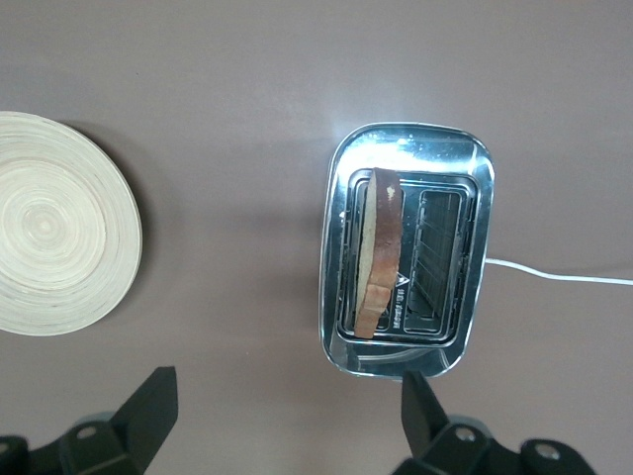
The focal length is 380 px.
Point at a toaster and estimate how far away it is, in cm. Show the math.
Position in the image: (405, 159)
Edges: (389, 377), (417, 124)
Span in the image = sqrt((417 - 389)^2 + (377 - 124)^2) = 255 px
True span: about 24.6 cm
Distance = focal length * true span / span in the image = 380 * 24.6 / 255 = 36.7 cm
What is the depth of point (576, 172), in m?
0.524
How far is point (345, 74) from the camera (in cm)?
50.2
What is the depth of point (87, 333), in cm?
57.9
